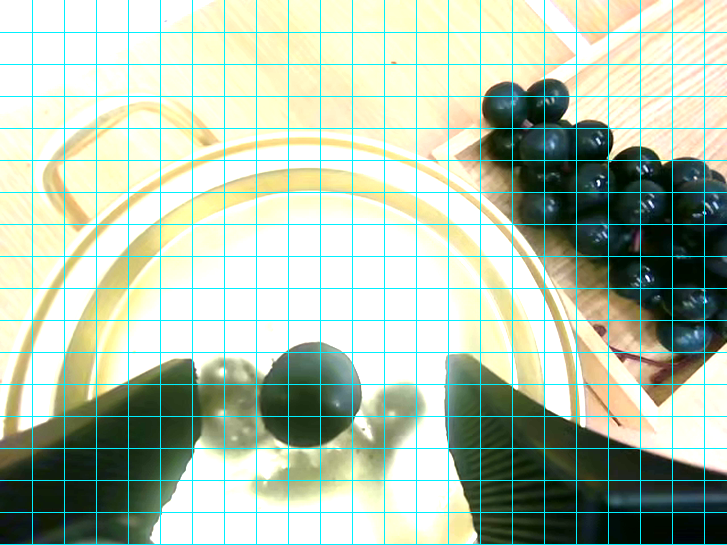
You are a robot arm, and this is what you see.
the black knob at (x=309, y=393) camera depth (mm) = 106
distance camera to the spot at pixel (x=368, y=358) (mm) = 135
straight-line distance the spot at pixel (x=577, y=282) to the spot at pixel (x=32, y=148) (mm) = 278
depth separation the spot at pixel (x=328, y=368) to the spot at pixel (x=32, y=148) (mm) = 107
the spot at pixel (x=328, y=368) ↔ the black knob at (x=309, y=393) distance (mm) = 8
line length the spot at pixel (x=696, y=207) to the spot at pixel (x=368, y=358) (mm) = 142
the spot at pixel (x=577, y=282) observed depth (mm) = 218
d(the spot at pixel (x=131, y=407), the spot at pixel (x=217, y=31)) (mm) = 222
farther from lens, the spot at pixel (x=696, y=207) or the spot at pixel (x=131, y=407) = spot at pixel (x=696, y=207)
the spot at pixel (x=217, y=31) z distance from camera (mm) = 239
